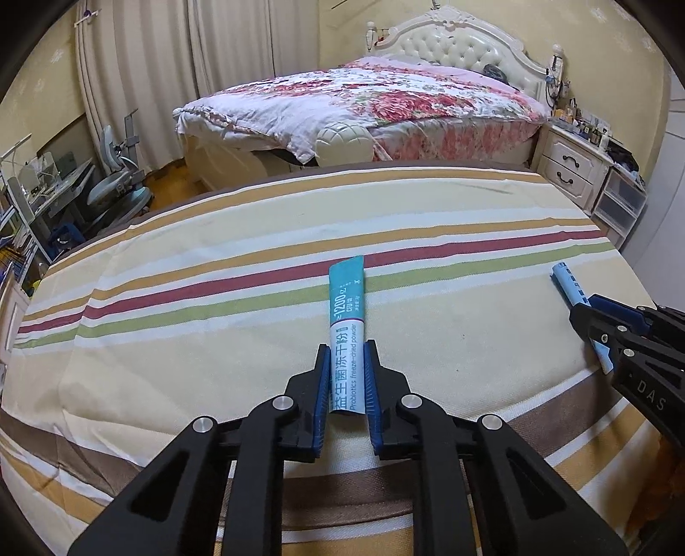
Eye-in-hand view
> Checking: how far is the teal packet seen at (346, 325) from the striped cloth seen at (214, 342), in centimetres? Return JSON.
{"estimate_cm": 7.7}
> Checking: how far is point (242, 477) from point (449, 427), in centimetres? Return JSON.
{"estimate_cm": 5.7}
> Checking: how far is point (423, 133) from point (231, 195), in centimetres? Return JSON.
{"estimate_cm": 45.1}
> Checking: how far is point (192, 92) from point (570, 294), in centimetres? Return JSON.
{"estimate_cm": 274.3}
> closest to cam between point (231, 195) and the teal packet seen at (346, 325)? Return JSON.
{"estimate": "teal packet seen at (346, 325)"}
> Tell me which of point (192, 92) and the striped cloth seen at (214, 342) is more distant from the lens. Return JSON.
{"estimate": "point (192, 92)"}
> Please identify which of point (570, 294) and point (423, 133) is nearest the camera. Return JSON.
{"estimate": "point (570, 294)"}
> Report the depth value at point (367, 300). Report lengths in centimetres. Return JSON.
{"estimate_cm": 14.9}
